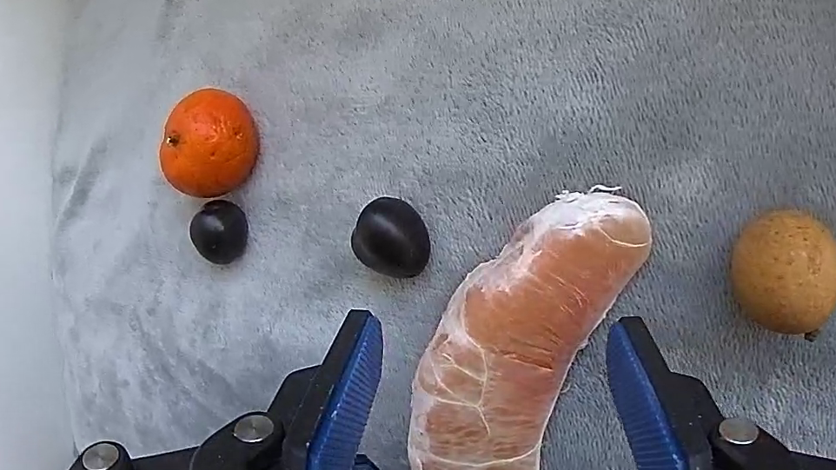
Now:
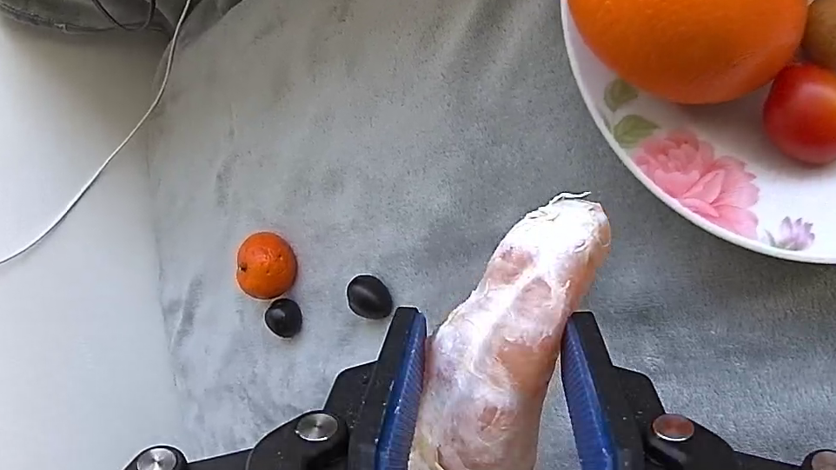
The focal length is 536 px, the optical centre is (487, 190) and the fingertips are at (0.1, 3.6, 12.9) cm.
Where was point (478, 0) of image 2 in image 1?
out of view
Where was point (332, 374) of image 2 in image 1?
[282, 350]
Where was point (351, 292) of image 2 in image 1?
[364, 223]
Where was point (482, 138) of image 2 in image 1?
[685, 21]
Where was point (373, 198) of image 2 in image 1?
[436, 70]
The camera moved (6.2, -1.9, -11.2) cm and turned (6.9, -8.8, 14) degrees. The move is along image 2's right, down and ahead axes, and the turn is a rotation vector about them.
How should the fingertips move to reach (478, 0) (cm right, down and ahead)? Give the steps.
In image 1: out of view, so can't triangulate
Depth by eye ≈ 23.3 cm
Right of the camera ≈ -0.4 cm
Down from the camera ≈ -8.6 cm
Offset = (right, down, depth) - fingertips = (-0.4, -8.6, 23.3) - (0.1, 3.6, 12.9) = (-0.5, -12.2, 10.4) cm
Would closing now pinch that exact spot? no
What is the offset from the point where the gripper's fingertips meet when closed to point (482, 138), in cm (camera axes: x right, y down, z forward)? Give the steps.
In image 1: (685, 21)
Lens distortion: large, but it has little effect on this depth
Corrected for the turn = (685, 21) rotated by (-6.9, 8.8, -14) degrees = (733, 27)
Shift in x = 733 - 482 = 251 px
Pixels from centre = 733 - 487 = 246 px
Depth = (focal length * move right - pixels from centre * move ahead) / shift = (536 * 6.2 - 246 * (-11.2)) / 251 = (3323.2 - (-2755.2)) / 251 = 6078.4 / 251 = 24.2 cm
Right of the camera = (x - centre x) * depth / focal length = (482 - 487) * 24.2 / 536 = -0.2 cm
Down from the camera = (y - centre y) * depth / focal length = (138 - 190) * 24.2 / 536 = -2.3 cm
Offset = (right, down, depth) - fingertips = (-0.2, -2.3, 24.2) - (0.1, 3.6, 12.9) = (-0.3, -5.9, 11.3) cm
Would closing now pinch that exact spot? no
